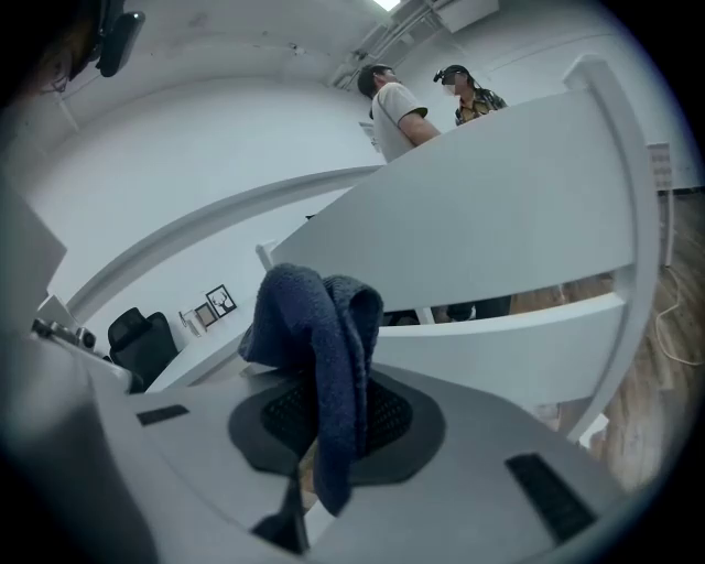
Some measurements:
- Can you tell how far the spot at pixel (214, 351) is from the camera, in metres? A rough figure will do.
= 0.25
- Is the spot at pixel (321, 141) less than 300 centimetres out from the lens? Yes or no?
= yes
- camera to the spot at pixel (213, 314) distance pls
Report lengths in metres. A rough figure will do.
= 0.98
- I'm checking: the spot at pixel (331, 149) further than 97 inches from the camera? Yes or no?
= no
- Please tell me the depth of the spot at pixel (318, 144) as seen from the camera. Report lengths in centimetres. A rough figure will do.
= 141
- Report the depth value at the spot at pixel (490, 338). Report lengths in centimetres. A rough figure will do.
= 9
